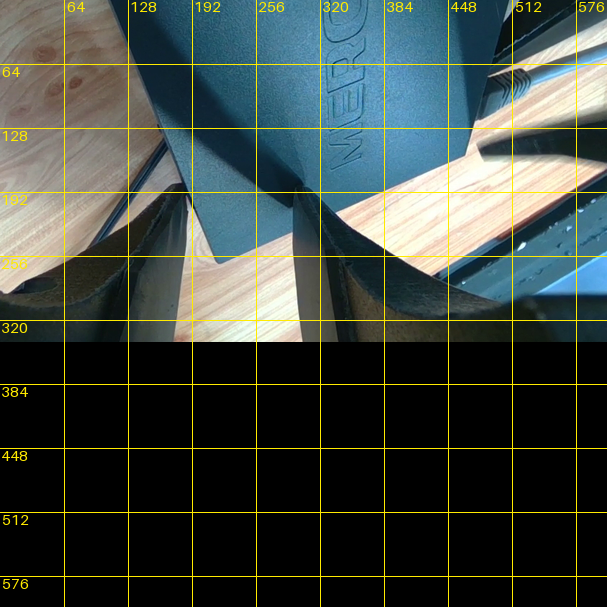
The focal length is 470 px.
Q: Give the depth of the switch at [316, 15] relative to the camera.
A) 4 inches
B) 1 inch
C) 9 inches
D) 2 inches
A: A)
